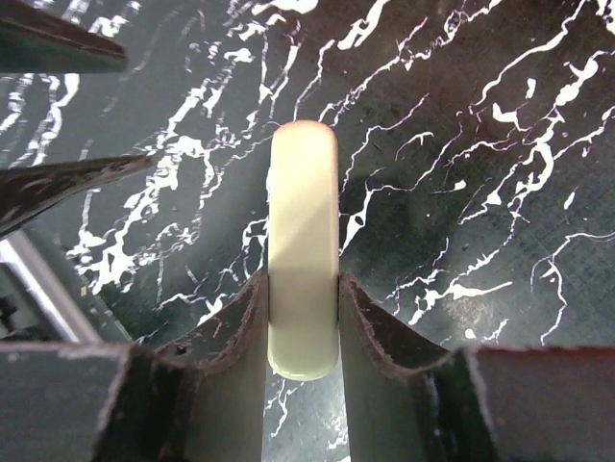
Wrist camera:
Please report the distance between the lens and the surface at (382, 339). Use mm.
83 mm.
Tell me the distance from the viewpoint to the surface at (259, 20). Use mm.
274 mm.
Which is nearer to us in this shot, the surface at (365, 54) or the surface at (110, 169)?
The surface at (110, 169).
